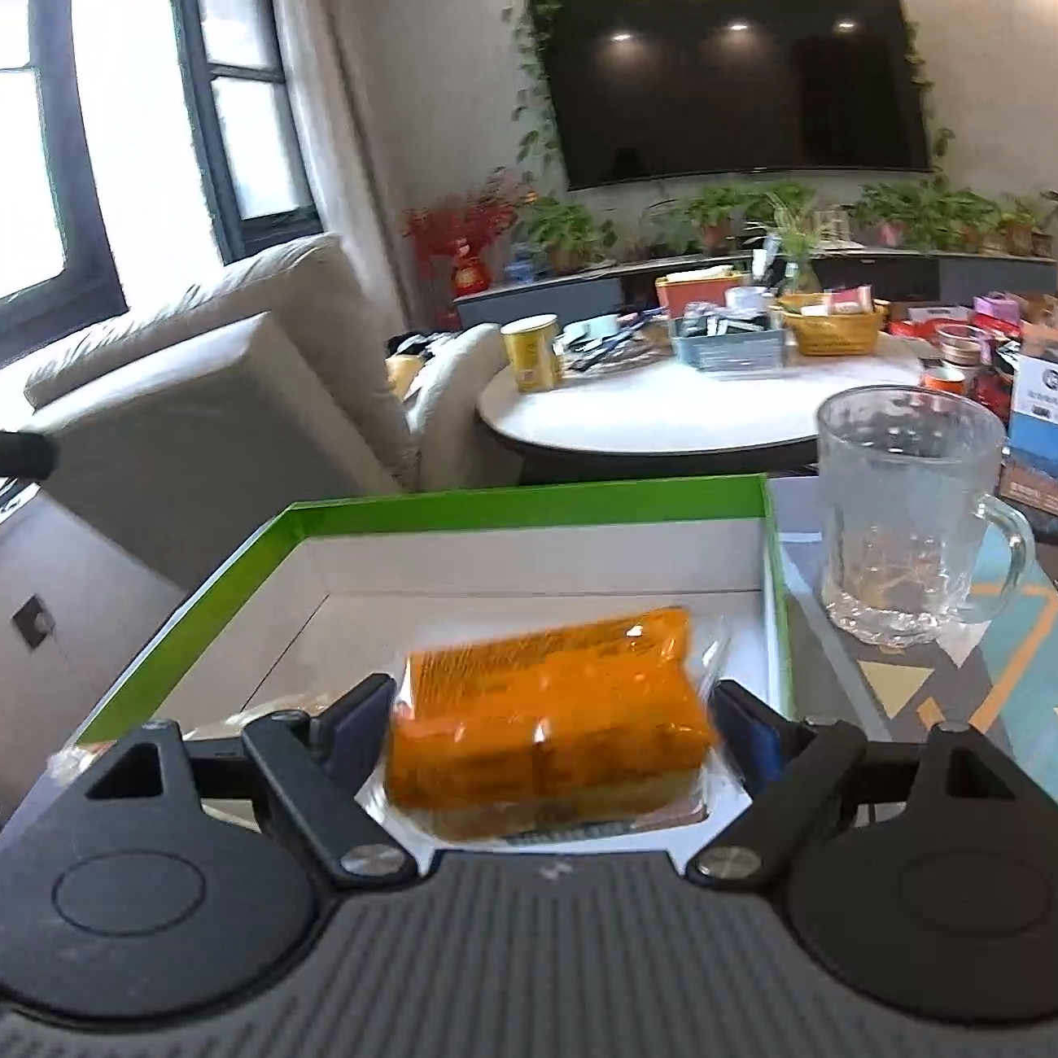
est. length of the orange snack packet:
6 cm
the orange snack packet camera distance:
12 cm
